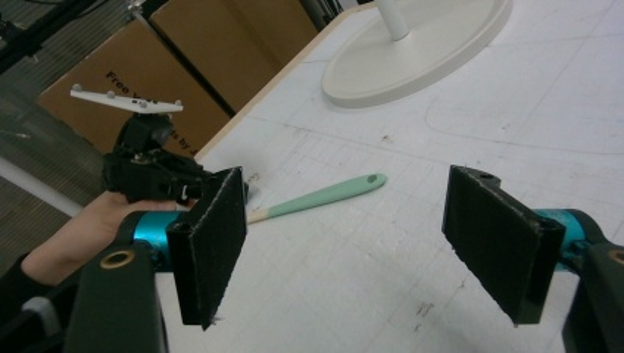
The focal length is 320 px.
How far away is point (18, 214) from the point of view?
7.490 ft

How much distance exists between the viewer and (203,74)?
1797mm

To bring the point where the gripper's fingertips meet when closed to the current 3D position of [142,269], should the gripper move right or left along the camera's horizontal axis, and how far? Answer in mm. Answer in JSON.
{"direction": "left", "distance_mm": 41}

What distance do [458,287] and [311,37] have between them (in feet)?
6.86

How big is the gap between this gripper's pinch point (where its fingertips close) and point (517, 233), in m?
0.06

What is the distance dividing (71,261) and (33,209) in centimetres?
269.9

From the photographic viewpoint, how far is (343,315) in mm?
178

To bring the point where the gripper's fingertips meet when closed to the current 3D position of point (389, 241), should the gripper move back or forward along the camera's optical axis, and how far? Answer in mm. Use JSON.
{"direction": "forward", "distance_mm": 81}

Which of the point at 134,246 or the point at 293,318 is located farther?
the point at 293,318

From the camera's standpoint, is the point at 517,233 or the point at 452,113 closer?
the point at 517,233

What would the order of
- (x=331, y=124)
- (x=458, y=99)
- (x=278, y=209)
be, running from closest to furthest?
(x=458, y=99) → (x=278, y=209) → (x=331, y=124)

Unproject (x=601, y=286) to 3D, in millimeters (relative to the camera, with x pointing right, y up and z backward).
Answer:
(51, -20, -57)

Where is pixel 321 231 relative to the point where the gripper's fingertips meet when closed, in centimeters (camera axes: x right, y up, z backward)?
(-0.2, -3.4, -12.1)

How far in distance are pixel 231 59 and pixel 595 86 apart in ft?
6.15

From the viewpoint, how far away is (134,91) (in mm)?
1657

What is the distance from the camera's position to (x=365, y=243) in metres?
0.20

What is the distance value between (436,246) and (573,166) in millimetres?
78

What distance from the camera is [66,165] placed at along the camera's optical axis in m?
2.34

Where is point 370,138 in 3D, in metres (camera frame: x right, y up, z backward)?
(0.050, 0.031, -0.276)

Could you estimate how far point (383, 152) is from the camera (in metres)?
0.25

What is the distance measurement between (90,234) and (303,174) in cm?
21.9

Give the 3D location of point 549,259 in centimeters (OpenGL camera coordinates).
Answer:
(4.8, -1.7, -6.4)

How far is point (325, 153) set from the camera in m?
0.30

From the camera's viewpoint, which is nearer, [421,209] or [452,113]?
[421,209]

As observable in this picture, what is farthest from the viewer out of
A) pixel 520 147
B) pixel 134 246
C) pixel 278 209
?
pixel 278 209

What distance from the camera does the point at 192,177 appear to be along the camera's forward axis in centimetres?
31.7

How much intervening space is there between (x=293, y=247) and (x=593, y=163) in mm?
183
